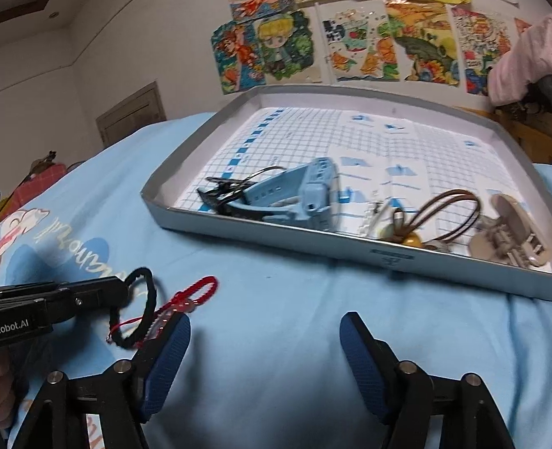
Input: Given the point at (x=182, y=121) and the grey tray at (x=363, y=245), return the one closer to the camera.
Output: the grey tray at (x=363, y=245)
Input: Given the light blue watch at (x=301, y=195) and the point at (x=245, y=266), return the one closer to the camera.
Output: the light blue watch at (x=301, y=195)
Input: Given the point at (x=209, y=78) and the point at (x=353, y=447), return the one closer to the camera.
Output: the point at (x=353, y=447)
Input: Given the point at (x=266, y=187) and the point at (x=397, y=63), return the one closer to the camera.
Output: the point at (x=266, y=187)
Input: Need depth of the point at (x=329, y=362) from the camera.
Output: about 10.4 centimeters
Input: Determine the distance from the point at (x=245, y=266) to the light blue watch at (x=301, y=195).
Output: about 5.8 centimeters
